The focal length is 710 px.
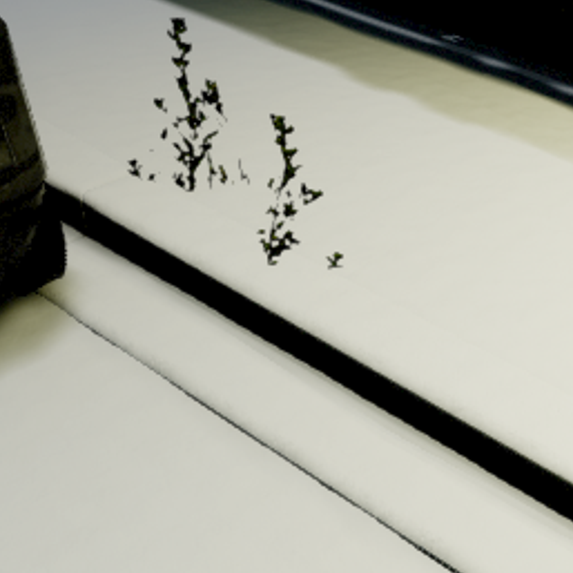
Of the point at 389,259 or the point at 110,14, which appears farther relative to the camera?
the point at 110,14

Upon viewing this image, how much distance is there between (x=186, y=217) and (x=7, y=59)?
3.11ft

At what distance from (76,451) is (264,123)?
8.00 feet

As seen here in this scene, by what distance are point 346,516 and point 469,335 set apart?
91 cm

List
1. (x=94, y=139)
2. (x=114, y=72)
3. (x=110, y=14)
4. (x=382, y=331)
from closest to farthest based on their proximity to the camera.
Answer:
(x=382, y=331) < (x=94, y=139) < (x=114, y=72) < (x=110, y=14)

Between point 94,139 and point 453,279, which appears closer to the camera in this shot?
point 453,279

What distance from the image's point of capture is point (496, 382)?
255 cm

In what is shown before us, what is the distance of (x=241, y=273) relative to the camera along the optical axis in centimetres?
302

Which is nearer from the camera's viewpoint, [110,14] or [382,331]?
[382,331]

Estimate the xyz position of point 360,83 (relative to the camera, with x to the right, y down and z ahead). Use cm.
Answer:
(53, -133, 506)

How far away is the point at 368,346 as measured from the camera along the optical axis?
2.68 m

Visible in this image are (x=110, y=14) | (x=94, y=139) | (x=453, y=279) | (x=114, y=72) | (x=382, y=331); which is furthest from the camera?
(x=110, y=14)

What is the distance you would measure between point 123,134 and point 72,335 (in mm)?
1393

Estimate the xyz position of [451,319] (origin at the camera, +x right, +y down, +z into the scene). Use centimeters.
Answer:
(69, 15, 289)

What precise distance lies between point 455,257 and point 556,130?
1910mm

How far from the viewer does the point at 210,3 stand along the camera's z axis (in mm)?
6187

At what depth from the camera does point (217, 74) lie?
16.1ft

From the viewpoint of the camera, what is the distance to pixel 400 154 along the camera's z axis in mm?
4155

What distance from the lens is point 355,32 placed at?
600 cm

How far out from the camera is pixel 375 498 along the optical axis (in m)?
2.35

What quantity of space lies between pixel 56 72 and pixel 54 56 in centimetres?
27

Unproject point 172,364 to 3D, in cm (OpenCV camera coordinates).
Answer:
(-43, 32, 284)

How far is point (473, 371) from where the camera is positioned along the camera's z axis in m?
2.58
